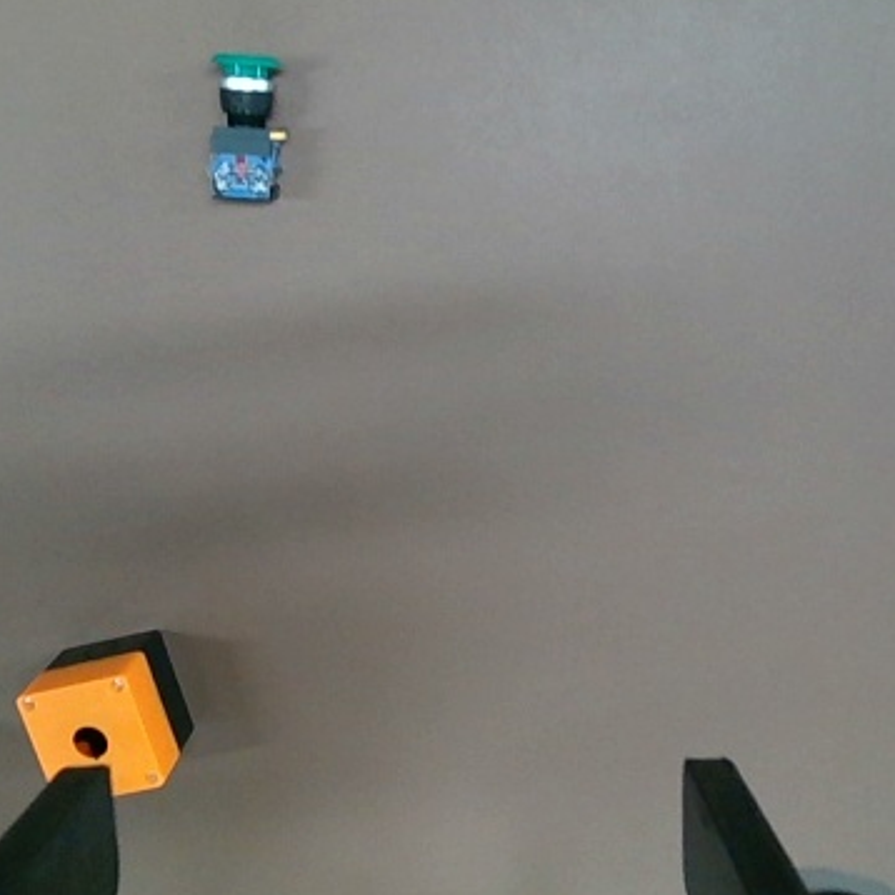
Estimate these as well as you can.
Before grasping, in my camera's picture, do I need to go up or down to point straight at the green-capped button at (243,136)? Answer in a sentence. In image space, the end effector points at the green-capped button at (243,136) after moving up.
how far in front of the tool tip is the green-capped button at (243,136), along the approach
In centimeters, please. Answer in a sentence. Measured along the approach axis, the fingertips are short of the green-capped button at (243,136) by 40 cm.
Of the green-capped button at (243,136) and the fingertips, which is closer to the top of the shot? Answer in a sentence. The green-capped button at (243,136) is nearer the top of the shot than the fingertips.
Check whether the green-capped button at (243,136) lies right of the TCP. No.
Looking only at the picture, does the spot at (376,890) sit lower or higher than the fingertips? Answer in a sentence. In the picture, the spot at (376,890) appears lower than the fingertips.
